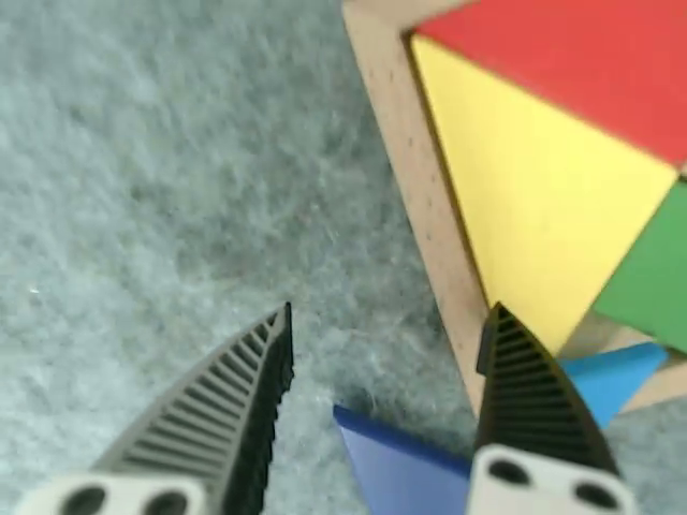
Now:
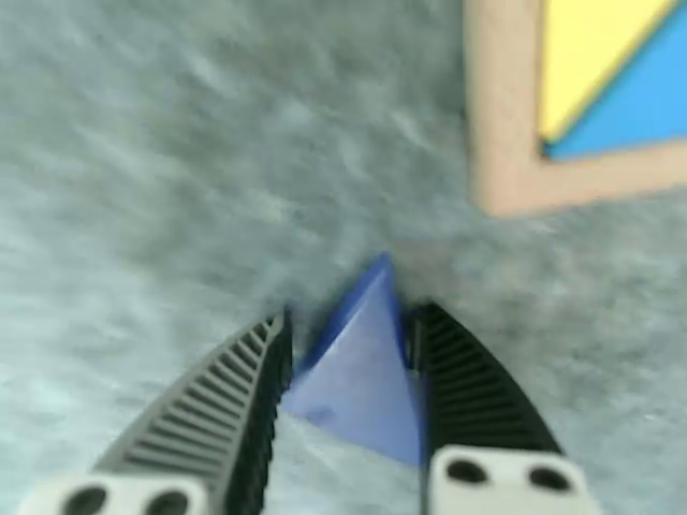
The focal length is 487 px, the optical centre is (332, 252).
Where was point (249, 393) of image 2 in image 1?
on the gripper
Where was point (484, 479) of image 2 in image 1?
on the gripper
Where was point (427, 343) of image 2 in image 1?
on the gripper
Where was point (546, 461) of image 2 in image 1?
on the gripper
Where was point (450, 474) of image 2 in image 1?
on the gripper
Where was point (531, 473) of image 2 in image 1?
on the gripper
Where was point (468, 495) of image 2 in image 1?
on the gripper
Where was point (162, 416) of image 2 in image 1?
on the gripper
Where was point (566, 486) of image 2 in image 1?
on the gripper
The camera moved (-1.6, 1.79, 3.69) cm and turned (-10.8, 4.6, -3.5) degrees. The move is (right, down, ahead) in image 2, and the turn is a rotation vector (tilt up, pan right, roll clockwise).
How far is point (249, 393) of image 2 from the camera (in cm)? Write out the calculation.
Same point in image 1: it moves with the camera, so can't triangulate
Depth ≈ 9.3 cm
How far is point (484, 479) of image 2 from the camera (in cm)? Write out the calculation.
Same point in image 1: it moves with the camera, so can't triangulate
Depth ≈ 7.3 cm
